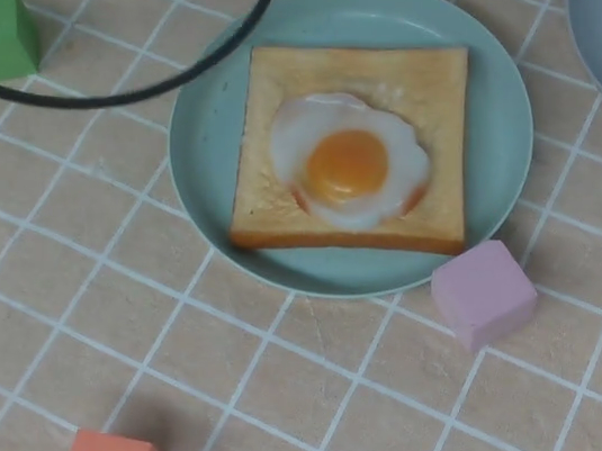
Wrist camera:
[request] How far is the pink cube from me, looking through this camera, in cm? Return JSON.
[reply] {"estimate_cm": 46.2}
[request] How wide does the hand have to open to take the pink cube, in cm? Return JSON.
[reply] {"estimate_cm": 4.1}
